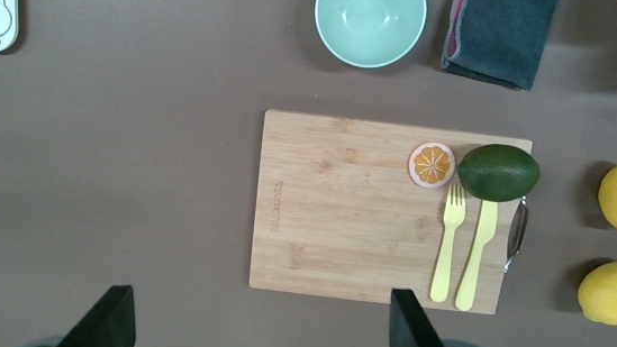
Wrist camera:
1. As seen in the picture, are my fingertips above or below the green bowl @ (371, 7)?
below
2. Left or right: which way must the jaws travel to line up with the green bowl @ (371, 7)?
right
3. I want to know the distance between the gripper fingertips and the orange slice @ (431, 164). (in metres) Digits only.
0.410
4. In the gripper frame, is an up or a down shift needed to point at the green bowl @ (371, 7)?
up
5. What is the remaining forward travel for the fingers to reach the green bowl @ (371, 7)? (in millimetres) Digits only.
363
